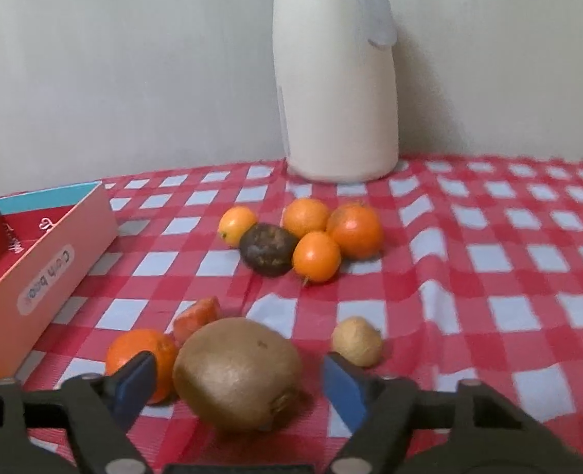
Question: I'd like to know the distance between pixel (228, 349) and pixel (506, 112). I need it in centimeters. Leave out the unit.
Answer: 49.2

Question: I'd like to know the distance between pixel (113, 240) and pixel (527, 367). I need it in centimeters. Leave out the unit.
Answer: 35.1

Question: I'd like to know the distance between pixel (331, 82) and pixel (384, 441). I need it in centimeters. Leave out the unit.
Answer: 33.3

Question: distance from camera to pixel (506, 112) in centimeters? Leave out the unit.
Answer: 45.0

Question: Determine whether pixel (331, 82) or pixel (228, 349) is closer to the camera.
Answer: pixel (228, 349)

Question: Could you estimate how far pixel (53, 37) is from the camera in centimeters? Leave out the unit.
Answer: 45.6

